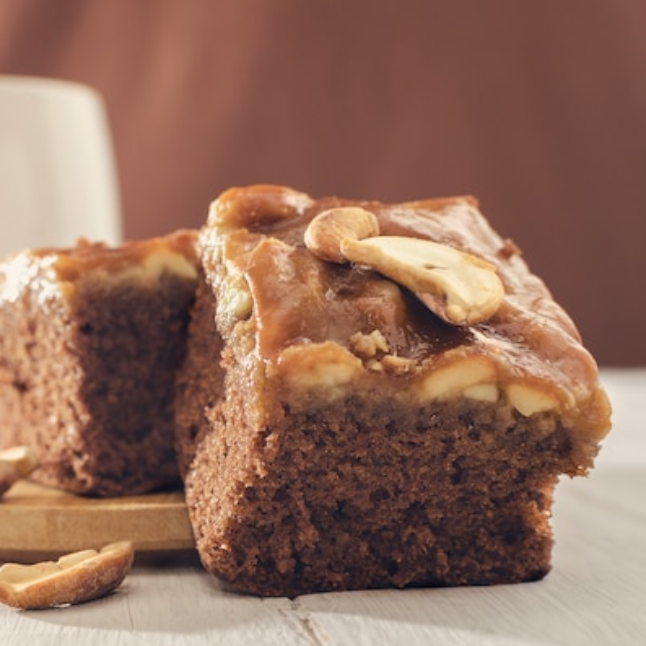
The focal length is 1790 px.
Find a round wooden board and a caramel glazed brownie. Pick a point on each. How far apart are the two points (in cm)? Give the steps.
Round wooden board: pixel (43, 519), depth ≈ 33.2 cm
Caramel glazed brownie: pixel (375, 397), depth ≈ 29.2 cm
Gap across the image ≈ 6.1 cm
Depth gap = 33.2 - 29.2 = 4.0 cm
Total distance = sqrt(gap across the image^2 + depth gap^2) = sqrt(6.1^2 + 4.0^2) = 7.3 cm
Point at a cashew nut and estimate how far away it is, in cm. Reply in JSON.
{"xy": [433, 275], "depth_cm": 29.4}
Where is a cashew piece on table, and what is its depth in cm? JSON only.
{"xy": [62, 578], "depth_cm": 29.6}
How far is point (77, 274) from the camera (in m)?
0.346
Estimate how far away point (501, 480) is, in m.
0.301
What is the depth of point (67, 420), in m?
0.356
